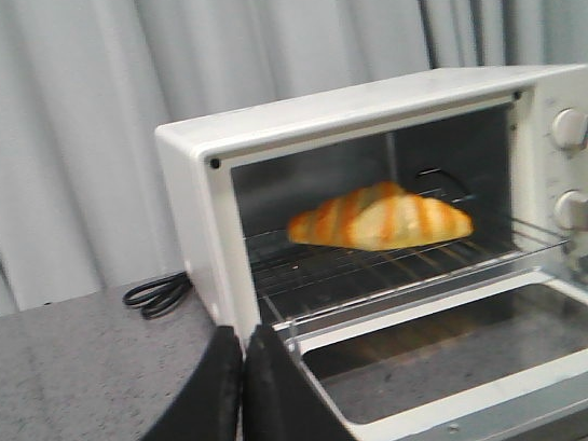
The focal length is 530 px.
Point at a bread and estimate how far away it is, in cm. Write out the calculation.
Pixel: (380, 217)
Opposite edges: (288, 226), (455, 208)
Span in pixels = √((455 − 288)² + (226 − 208)²) = 168 px
Actual span ≈ 14.4 cm
Depth = focal length × actual span / span in pixels = 530 × 14.4 / 168 = 45.4 cm
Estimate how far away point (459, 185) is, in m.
0.551
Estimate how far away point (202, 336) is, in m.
0.528
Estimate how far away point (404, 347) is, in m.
0.450
